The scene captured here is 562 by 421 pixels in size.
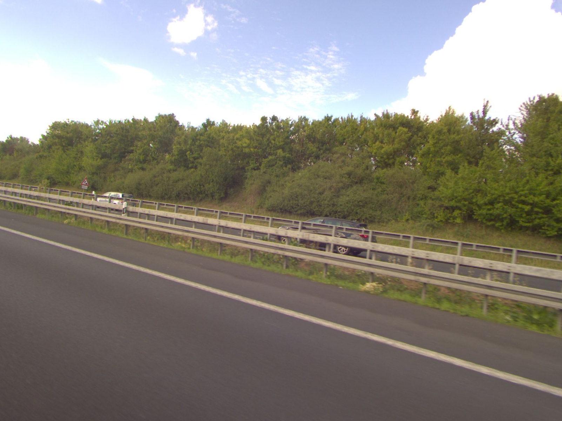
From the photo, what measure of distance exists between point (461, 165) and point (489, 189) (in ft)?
14.2

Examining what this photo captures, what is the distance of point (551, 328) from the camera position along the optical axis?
7246 mm

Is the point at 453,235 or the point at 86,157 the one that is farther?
the point at 86,157

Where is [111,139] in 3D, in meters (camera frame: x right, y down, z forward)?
(-27.31, -11.04, 55.77)

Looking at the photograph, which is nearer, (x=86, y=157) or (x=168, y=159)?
(x=168, y=159)

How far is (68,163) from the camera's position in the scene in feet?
183

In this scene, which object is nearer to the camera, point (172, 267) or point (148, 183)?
point (172, 267)

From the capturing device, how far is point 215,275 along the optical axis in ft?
25.9

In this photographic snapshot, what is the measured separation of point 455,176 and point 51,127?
75.9 m

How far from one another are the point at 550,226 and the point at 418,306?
23.0 m

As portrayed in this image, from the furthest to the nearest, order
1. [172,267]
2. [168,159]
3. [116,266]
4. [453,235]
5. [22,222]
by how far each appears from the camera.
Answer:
1. [168,159]
2. [453,235]
3. [22,222]
4. [172,267]
5. [116,266]

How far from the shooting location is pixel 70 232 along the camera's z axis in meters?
12.6

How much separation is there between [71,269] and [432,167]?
3255cm

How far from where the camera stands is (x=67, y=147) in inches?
2401

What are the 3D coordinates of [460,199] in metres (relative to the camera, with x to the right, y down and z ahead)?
(13.93, -0.80, 27.16)

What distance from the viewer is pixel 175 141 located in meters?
46.7

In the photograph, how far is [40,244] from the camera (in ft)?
29.7

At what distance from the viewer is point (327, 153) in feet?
129

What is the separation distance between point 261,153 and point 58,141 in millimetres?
45736

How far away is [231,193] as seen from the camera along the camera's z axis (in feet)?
133

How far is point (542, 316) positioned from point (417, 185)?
2441cm

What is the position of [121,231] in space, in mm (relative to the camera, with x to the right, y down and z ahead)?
(-6603, 846, 14189)

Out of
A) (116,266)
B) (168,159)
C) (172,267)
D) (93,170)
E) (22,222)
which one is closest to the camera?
(116,266)
